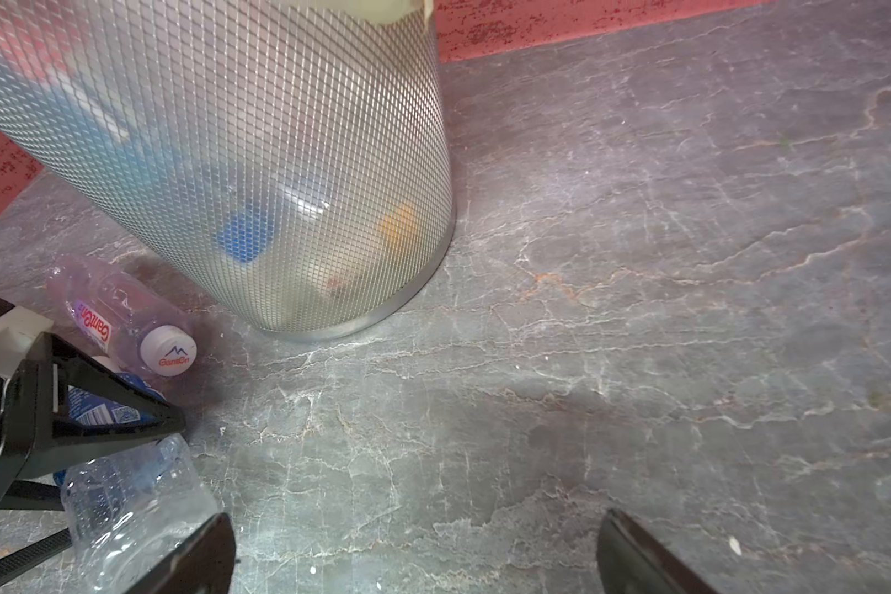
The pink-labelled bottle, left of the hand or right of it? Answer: I'm going with left.
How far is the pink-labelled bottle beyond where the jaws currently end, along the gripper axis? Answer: Roughly 0.178 m ahead of the tips.
